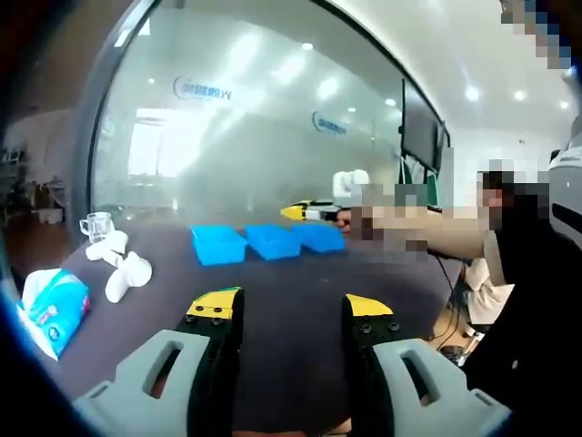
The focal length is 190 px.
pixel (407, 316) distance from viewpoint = 26.7 centimeters.
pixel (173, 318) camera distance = 20.5 centimeters.
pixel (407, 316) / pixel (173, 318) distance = 38.6 centimeters.
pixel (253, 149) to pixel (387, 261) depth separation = 17.9 centimeters.
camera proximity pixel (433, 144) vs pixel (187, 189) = Pixel (187, 189).
